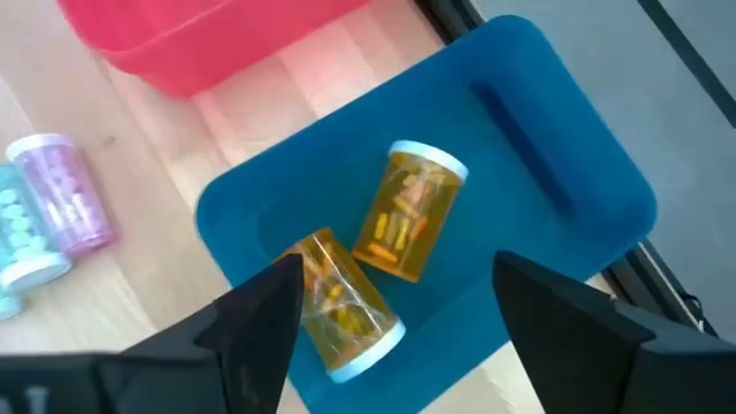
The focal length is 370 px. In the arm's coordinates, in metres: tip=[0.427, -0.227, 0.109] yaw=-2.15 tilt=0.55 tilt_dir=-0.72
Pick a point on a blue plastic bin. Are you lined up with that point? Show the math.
Blue plastic bin: at (553, 162)
Where the gripper would land: (368, 274)
Offset right in the image ≈ 0.106 m
Offset up in the image ≈ 0.065 m
Image right, in the arm's axes = (cos(yaw), sin(yaw)) = (cos(-2.15), sin(-2.15)) = (-0.547, -0.837)
Image up, in the arm's axes = (-sin(yaw), cos(yaw)) = (0.837, -0.547)
Move = offset right × image right + offset up × image up = 0.106 × (-0.547, -0.837) + 0.065 × (0.837, -0.547) = (-0.004, -0.124) m
Target = tip + move = (0.427, -0.227) + (-0.004, -0.124) = (0.423, -0.351) m
Length of the move = √((-0.004)² + (-0.124)²) = 0.124 m
Lined up (within 0.02 m)? 0.124 ≥ 0.02, so no
